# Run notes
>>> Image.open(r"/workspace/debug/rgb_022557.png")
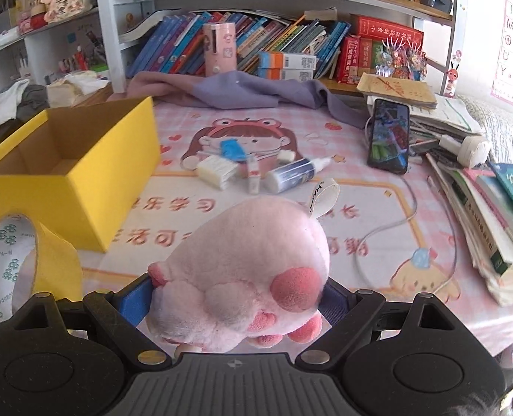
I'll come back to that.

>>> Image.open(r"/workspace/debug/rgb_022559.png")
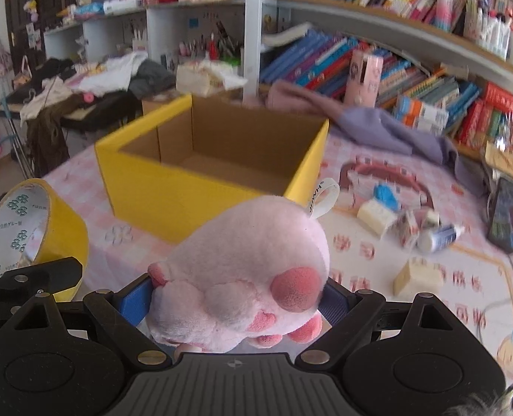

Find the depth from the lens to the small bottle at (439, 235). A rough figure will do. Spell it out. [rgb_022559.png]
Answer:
thirty-four centimetres
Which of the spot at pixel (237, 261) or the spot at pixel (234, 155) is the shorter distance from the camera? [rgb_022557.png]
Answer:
the spot at pixel (237, 261)
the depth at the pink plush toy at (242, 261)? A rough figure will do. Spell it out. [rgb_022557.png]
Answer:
eleven centimetres
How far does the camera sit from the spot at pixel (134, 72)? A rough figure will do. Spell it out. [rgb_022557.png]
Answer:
seventy-four centimetres
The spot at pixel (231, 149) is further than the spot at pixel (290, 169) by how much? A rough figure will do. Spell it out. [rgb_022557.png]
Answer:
six centimetres
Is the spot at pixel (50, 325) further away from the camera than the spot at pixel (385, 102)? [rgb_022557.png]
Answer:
no
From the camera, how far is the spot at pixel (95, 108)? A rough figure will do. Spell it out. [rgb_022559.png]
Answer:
sixty-seven centimetres
